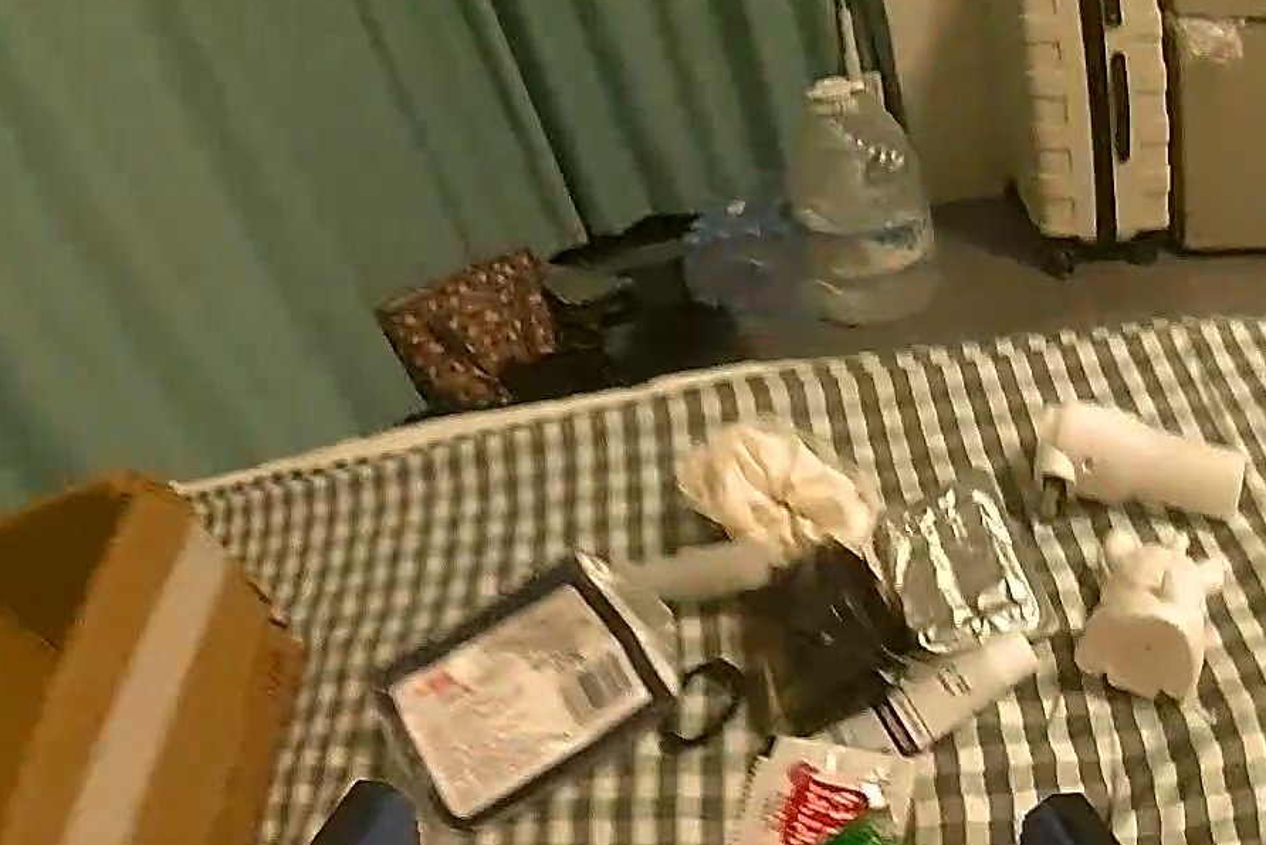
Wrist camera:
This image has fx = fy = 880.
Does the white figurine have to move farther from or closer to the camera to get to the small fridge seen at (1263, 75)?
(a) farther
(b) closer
a
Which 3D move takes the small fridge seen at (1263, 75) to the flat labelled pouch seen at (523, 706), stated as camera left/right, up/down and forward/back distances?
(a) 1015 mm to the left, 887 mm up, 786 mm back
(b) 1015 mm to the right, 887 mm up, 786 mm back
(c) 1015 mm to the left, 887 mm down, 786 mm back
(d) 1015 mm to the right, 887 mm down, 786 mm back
c
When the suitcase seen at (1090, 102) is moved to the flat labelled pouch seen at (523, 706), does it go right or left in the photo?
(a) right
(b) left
b
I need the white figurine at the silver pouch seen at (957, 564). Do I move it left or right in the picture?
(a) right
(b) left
b
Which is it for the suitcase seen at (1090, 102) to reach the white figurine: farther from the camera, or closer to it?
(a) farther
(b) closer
b
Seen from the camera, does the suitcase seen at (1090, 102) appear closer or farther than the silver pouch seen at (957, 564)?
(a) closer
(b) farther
b
